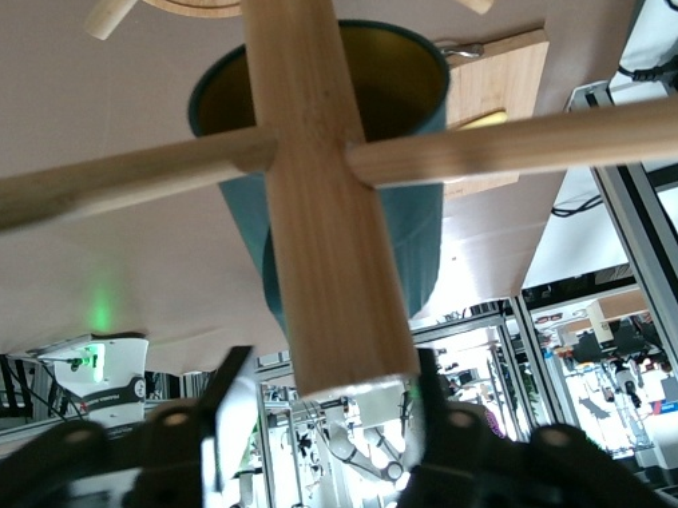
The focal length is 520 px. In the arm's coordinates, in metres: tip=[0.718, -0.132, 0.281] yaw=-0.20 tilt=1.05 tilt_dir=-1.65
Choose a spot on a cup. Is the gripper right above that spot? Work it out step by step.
Cup: at (407, 226)
Spot straight below the gripper: above the image
Gap right in the image ≈ 0.032 m
Gap up in the image ≈ 0.033 m (measured parallel to the ground, though from here the point appears below the landing spot)
Image right, in the arm's axes = (cos(yaw), sin(yaw)) = (cos(-0.20), sin(-0.20)) = (0.980, -0.199)
Image up, in the arm's axes = (-sin(yaw), cos(yaw)) = (0.199, 0.980)
Move = gap right × image right + gap up × image up = 0.032 × (0.980, -0.199) + 0.033 × (0.199, 0.980) = (0.038, 0.026) m
New position = tip + move = (0.718, -0.132) + (0.038, 0.026) = (0.756, -0.106) m
Distance to move = √(0.038² + 0.026²) = 0.046 m
Lined up (within 0.02 m)? 0.046 ≥ 0.02, so no
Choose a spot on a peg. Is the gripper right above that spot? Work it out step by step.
Peg: at (562, 139)
Spot straight below the gripper: above the image
Gap right in the image ≈ 0.048 m
Gap up in the image ≈ 0.104 m (measured parallel to the ground, though from here the point appears below the landing spot)
Image right, in the arm's axes = (cos(yaw), sin(yaw)) = (cos(-0.20), sin(-0.20)) = (0.980, -0.199)
Image up, in the arm's axes = (-sin(yaw), cos(yaw)) = (0.199, 0.980)
Move = gap right × image right + gap up × image up = 0.048 × (0.980, -0.199) + 0.104 × (0.199, 0.980) = (0.068, 0.092) m
New position = tip + move = (0.718, -0.132) + (0.068, 0.092) = (0.786, -0.040) m
Distance to move = √(0.068² + 0.092²) = 0.114 m
Lined up (within 0.02 m)? 0.114 ≥ 0.02, so no
